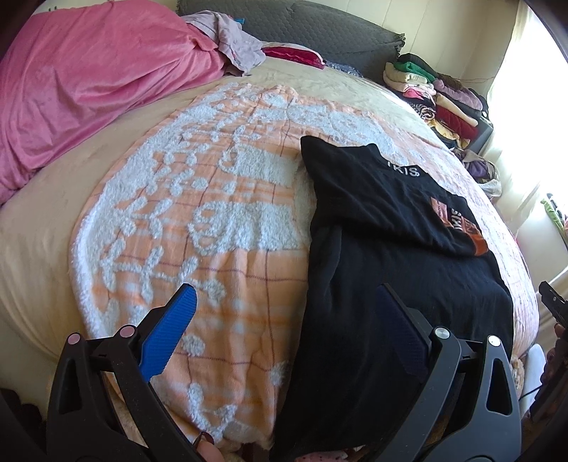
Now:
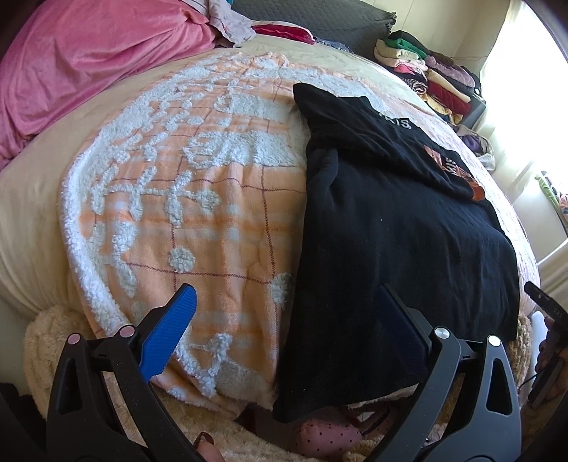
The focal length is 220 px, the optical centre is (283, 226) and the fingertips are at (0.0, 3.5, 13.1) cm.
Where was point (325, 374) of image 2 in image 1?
[313, 433]
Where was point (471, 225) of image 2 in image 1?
[468, 288]
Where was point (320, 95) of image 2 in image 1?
[328, 152]
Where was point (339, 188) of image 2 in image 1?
[338, 280]
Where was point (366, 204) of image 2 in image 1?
[363, 295]
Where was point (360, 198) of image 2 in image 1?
[357, 288]
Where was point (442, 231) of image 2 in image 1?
[436, 306]
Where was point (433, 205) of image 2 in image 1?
[431, 277]
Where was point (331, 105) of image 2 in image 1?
[338, 164]
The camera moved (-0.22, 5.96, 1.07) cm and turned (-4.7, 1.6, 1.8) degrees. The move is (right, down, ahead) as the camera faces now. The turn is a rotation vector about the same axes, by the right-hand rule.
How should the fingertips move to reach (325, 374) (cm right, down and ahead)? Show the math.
In image 1: (313, 433)
Lens distortion: too large to triangulate
Depth ≈ 12.3 cm
Right of the camera ≈ 2.9 cm
Down from the camera ≈ 10.1 cm
Offset = (right, down, depth) - fingertips = (2.9, 10.1, 12.3) - (0.0, 3.5, 13.1) = (2.9, 6.6, -0.8) cm
Between the fingers? no
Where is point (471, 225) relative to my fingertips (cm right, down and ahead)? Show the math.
In image 1: (468, 288)
Lens distortion: too large to triangulate
Depth ≈ 20.7 cm
Right of the camera ≈ 24.5 cm
Down from the camera ≈ -0.2 cm
Offset = (right, down, depth) - fingertips = (24.5, -0.2, 20.7) - (0.0, 3.5, 13.1) = (24.5, -3.7, 7.6) cm
Between the fingers? no
